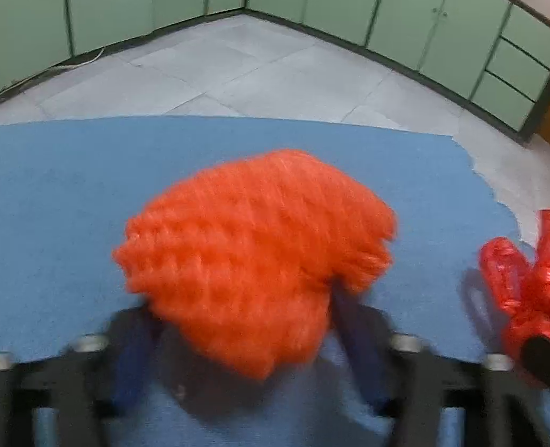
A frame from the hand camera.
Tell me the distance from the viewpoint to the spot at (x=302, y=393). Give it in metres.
0.12 metres
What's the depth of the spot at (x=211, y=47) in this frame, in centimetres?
152 centimetres
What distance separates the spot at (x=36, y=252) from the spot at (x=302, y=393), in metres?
0.14 metres
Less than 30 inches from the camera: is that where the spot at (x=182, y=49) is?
no
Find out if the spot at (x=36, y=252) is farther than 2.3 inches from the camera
yes
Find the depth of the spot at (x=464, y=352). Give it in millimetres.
134 millimetres
